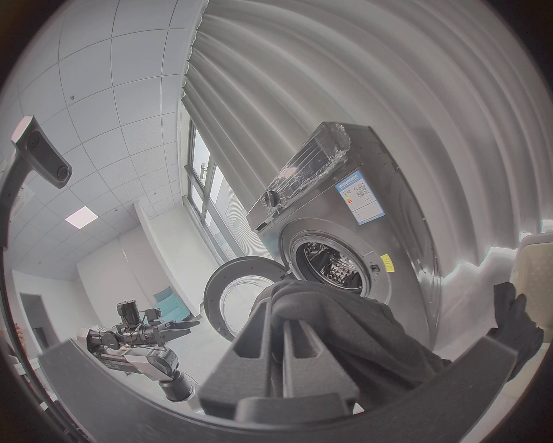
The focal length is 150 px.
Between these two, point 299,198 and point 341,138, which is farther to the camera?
point 299,198

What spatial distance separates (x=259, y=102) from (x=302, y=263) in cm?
102.4

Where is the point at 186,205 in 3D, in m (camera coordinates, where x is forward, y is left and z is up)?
(3.742, 2.492, 0.448)

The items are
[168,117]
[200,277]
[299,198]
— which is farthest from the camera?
[200,277]

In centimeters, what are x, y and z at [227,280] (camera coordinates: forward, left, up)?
(61.2, 21.5, -25.7)

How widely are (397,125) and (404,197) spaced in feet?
1.169

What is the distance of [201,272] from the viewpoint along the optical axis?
3477 millimetres

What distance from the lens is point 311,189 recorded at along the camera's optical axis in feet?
1.219

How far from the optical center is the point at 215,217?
9.376 ft

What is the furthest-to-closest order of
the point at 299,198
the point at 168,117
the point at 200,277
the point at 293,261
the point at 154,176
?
the point at 200,277 → the point at 154,176 → the point at 168,117 → the point at 293,261 → the point at 299,198

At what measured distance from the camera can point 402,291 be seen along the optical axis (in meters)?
0.296

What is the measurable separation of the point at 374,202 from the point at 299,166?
0.199 meters

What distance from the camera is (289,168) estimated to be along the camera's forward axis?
0.402 meters

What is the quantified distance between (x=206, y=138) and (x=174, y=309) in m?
3.444

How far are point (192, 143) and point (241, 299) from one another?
280.0cm

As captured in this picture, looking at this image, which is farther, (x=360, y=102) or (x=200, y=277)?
(x=200, y=277)

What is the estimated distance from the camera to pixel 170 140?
79.27 inches

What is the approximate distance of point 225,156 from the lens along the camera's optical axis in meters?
1.290

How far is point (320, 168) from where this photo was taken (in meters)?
0.321

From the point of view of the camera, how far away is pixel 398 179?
0.416 metres

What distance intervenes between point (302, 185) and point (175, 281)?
127.49 inches

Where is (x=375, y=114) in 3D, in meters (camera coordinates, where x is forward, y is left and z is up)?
(0.465, -0.406, 0.442)

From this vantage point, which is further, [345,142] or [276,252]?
[276,252]
